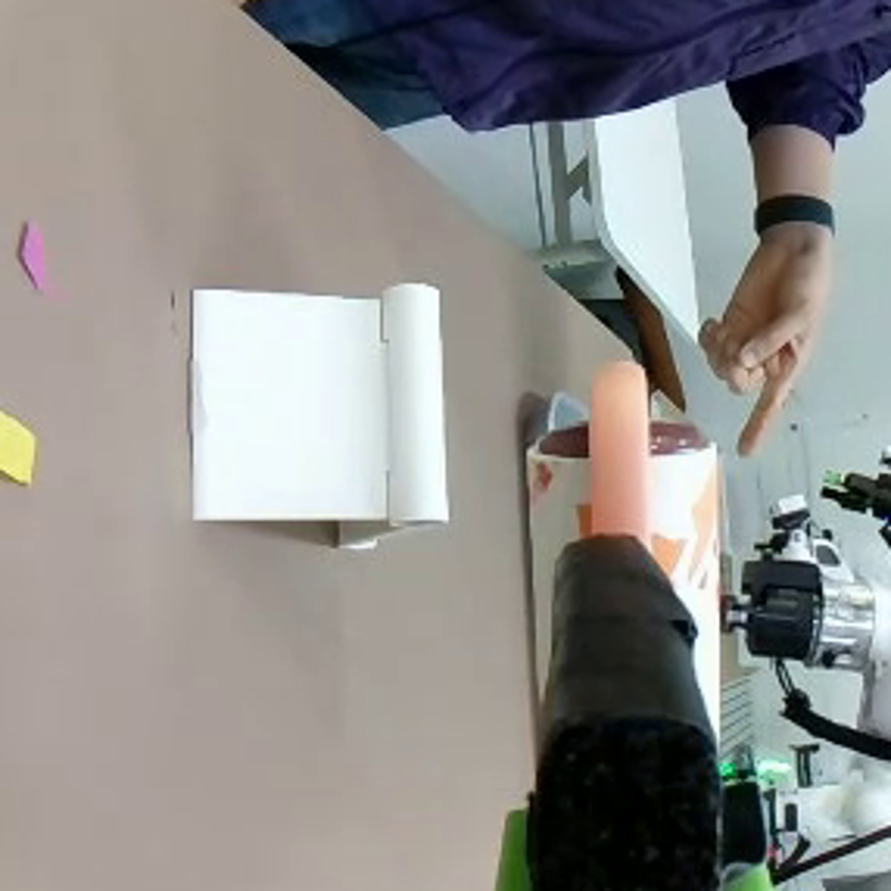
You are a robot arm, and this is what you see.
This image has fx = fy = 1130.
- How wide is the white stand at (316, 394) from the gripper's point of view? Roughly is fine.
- 11 centimeters or so.
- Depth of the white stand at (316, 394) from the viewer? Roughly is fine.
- I'd estimate 49 centimeters.
